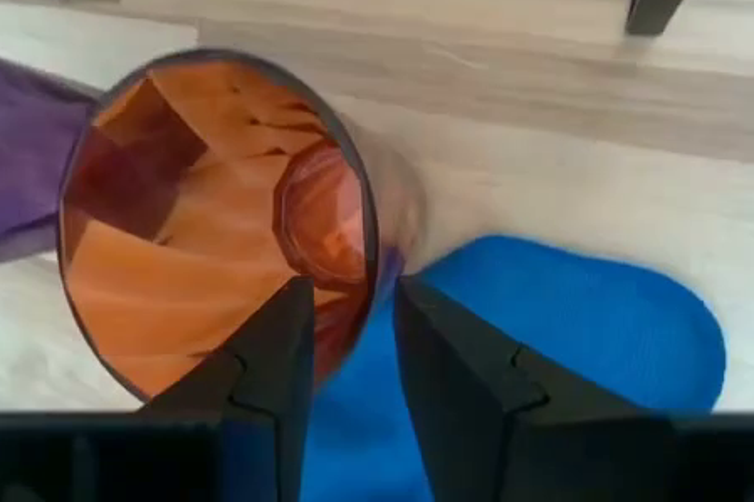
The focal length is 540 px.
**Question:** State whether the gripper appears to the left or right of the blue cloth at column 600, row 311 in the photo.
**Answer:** left

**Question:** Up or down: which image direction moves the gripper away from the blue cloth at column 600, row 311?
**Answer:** up

